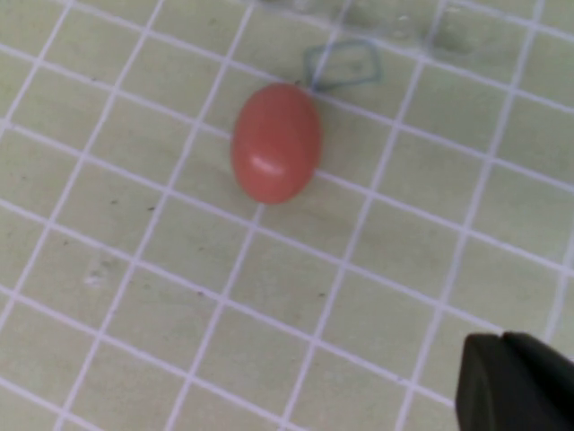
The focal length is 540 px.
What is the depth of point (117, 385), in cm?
25.9
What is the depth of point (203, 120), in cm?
28.3
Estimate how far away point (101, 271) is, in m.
0.269
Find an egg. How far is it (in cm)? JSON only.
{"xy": [275, 141], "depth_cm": 24.0}
